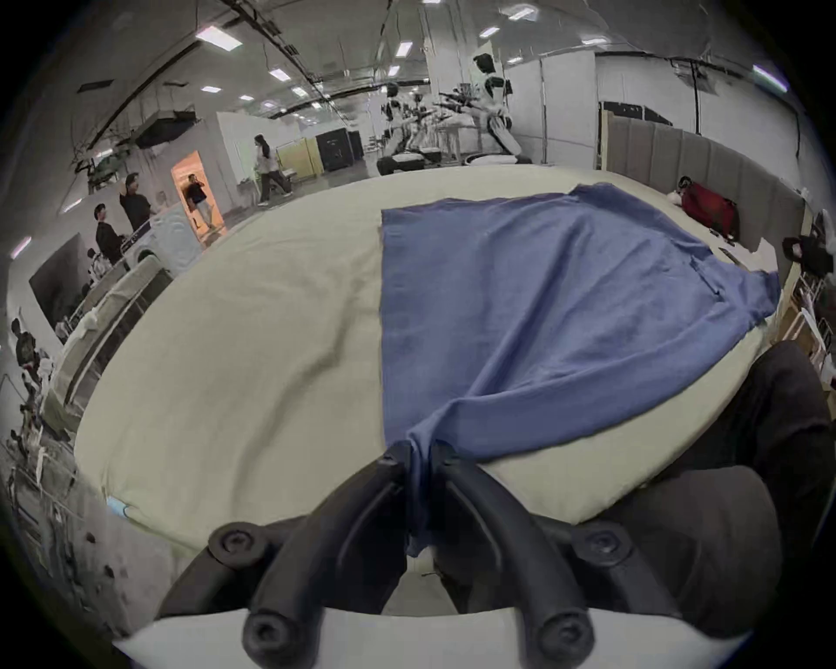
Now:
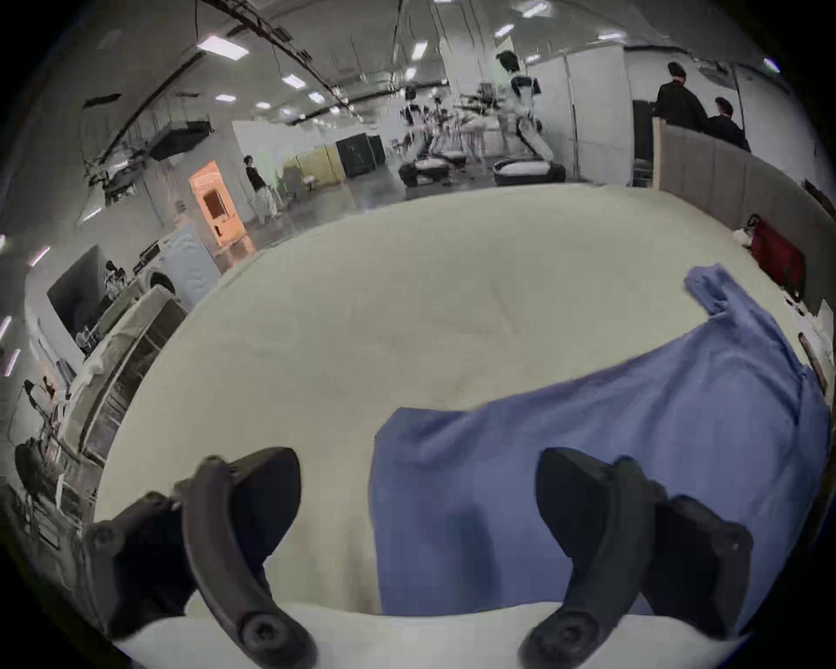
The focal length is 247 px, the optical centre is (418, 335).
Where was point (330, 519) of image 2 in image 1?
[337, 270]
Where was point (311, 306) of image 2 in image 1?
[319, 220]
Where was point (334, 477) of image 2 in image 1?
[341, 258]
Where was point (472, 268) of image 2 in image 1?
[428, 196]
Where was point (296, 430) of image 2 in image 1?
[315, 254]
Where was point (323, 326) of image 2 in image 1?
[329, 224]
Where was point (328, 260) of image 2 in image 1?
[326, 205]
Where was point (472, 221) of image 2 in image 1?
[433, 180]
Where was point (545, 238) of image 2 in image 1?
[482, 185]
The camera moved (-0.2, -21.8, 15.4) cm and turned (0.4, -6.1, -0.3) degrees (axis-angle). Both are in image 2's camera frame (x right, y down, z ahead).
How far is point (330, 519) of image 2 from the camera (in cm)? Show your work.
In image 1: (337, 270)
Lens distortion: too large to triangulate
Estimated depth ≈ 14.6 cm
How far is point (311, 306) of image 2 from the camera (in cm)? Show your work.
In image 1: (319, 220)
Lens distortion: too large to triangulate
Estimated depth ≈ 37.6 cm
